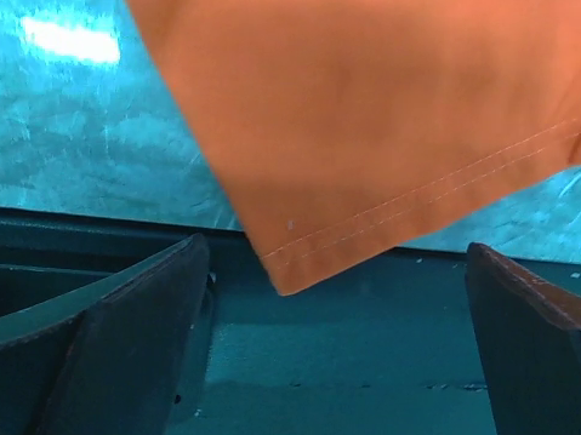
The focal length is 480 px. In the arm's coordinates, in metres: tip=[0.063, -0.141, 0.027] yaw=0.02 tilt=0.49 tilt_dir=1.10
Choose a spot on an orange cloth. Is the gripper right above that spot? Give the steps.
Orange cloth: pixel (381, 67)
Spot straight below the gripper: (324, 223)
Gap right in the image ≈ 0.019 m
Gap up in the image ≈ 0.053 m
Image right, in the arm's axes = (cos(yaw), sin(yaw)) = (cos(0.02), sin(0.02)) = (1.000, 0.020)
Image up, in the arm's axes = (-sin(yaw), cos(yaw)) = (-0.020, 1.000)
Move = gap right × image right + gap up × image up = 0.019 × (1.000, 0.020) + 0.053 × (-0.020, 1.000) = (0.018, 0.053) m
New position = tip + move = (0.063, -0.141) + (0.018, 0.053) = (0.081, -0.088) m
Length of the move = √(0.018² + 0.053²) = 0.056 m
Lined up (within 0.02 m)? 0.056 ≥ 0.02, so no
